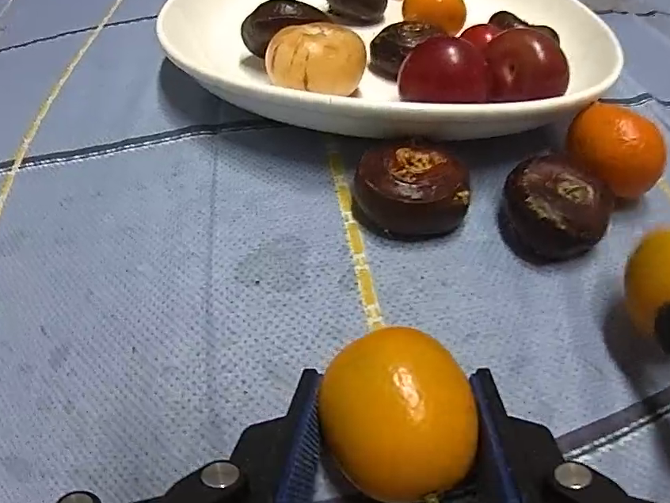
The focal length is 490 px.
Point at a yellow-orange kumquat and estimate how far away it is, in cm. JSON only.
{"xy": [398, 414], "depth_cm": 9.6}
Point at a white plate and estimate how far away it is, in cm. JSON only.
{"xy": [212, 5], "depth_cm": 25.2}
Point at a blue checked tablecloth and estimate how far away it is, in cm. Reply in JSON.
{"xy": [85, 258], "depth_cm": 15.3}
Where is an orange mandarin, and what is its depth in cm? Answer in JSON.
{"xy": [616, 149], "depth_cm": 17.5}
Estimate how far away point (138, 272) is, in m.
0.152
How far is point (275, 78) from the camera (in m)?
0.187
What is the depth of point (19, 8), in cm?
32.2
